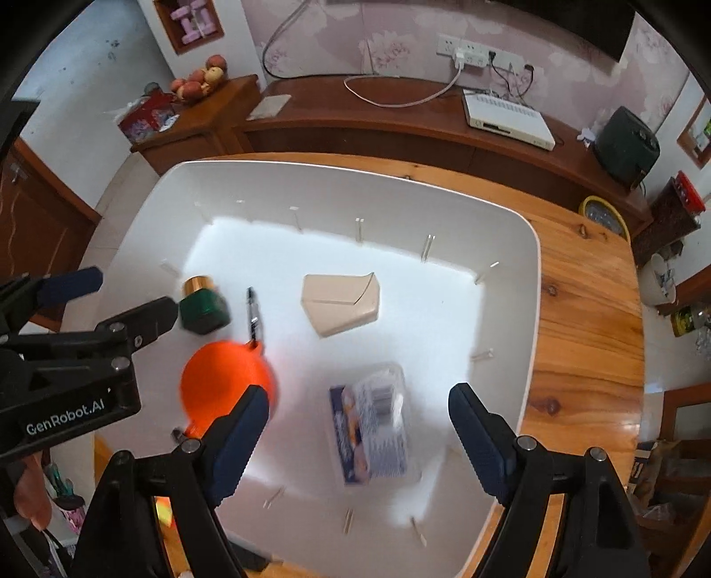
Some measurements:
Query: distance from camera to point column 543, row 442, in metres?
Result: 0.184m
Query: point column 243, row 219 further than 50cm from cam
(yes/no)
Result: no
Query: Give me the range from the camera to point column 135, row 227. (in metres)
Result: 0.170m
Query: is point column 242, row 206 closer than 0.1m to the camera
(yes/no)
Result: no
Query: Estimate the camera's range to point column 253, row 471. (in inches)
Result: 7.4in
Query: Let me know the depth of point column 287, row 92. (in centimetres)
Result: 81.3cm
